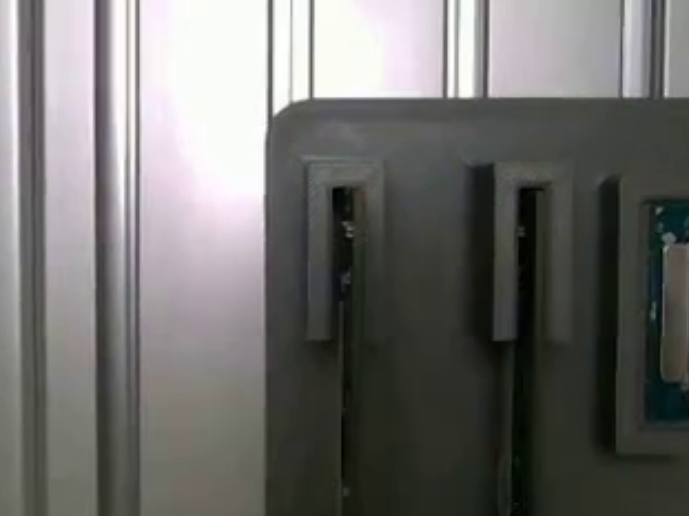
(1) Depth of pixel (579, 337) from the viewer in m? Round it.
Solution: 0.19 m
(2) Depth of pixel (258, 40) from the viewer in m? Round it.
Solution: 0.19 m
(3) Depth of pixel (532, 463) from the viewer in m? Round it.
Solution: 0.19 m
(4) Depth of pixel (180, 129) from the viewer in m? Round it.
Solution: 0.19 m
(5) Depth of pixel (63, 351) from the viewer in m? Round it.
Solution: 0.20 m
(6) Depth of pixel (572, 503) from the viewer in m? Round it.
Solution: 0.19 m
(7) Report the depth value at pixel (231, 430). In m, please. Round it.
Solution: 0.20 m
